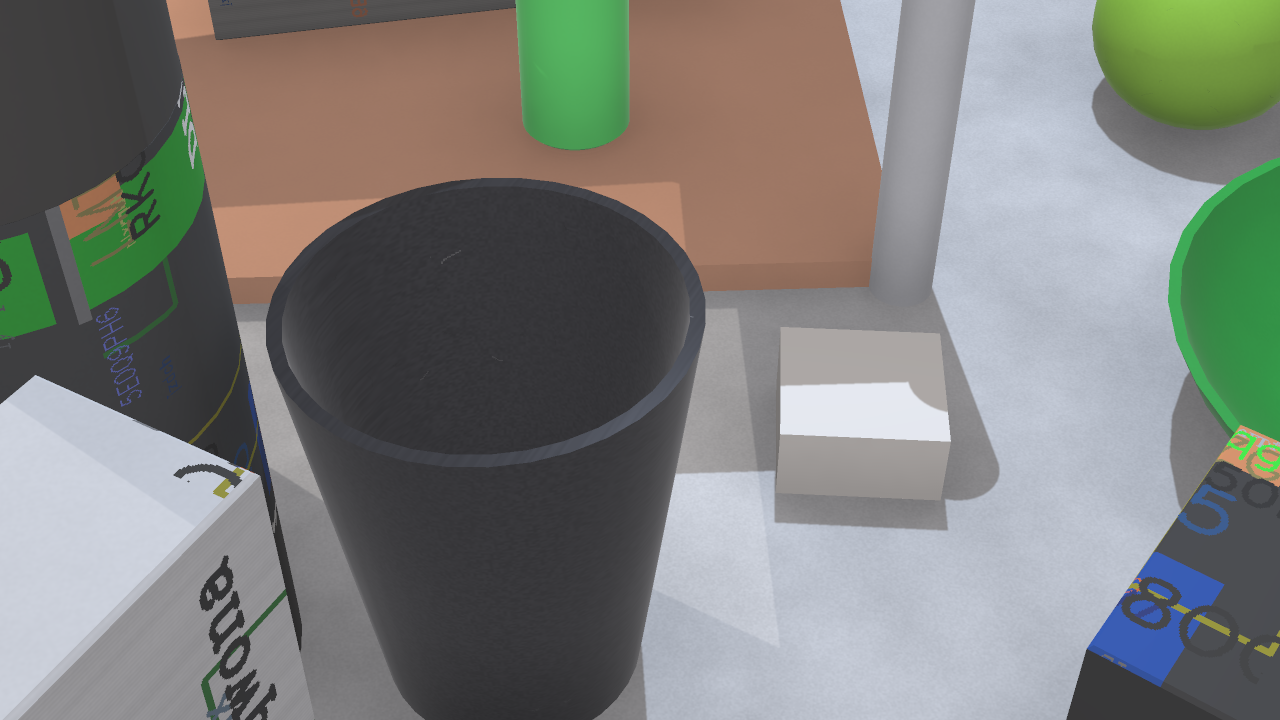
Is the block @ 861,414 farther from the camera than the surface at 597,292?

yes

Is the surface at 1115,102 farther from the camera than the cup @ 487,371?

yes

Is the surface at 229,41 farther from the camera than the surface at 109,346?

yes

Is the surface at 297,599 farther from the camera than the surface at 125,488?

yes

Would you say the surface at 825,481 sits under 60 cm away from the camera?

yes

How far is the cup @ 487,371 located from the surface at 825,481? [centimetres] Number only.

9.5

